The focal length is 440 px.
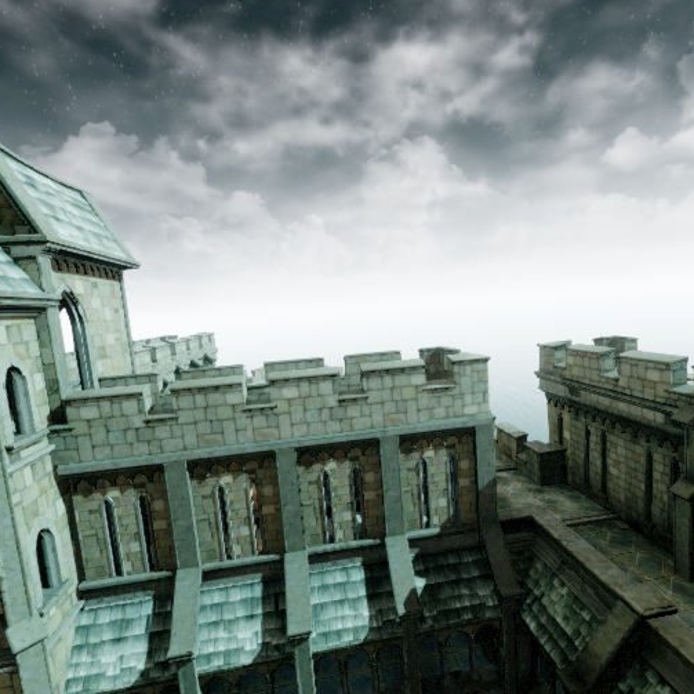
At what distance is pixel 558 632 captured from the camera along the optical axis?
11.6 m

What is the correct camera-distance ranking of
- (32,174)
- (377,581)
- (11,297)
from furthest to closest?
(32,174), (377,581), (11,297)

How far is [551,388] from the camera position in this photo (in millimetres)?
18432

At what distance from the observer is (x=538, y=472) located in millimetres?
18103

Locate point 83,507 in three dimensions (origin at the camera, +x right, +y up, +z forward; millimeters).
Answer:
(-7648, -4735, 13337)

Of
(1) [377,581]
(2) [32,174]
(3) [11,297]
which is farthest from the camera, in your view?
(2) [32,174]

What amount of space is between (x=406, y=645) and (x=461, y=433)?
6.58m

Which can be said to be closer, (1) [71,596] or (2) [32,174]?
(1) [71,596]

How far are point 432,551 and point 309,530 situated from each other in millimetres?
4170

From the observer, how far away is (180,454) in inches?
521

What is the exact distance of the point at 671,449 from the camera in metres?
12.4

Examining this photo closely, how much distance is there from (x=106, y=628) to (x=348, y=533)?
292 inches

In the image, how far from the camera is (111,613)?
1332 cm

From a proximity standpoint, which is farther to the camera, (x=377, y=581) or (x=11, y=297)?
(x=377, y=581)

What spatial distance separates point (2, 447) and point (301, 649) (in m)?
9.44

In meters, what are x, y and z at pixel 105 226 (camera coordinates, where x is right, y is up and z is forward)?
(-9.50, 4.69, 18.50)

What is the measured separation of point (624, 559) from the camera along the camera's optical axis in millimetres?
12640

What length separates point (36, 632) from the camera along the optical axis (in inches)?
427

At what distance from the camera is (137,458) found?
518 inches

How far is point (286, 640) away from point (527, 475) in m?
12.1

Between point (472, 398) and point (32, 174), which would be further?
point (32, 174)

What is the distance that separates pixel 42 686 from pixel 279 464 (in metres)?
7.51

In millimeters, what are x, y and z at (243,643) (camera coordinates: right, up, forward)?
(-2987, -8726, 12843)
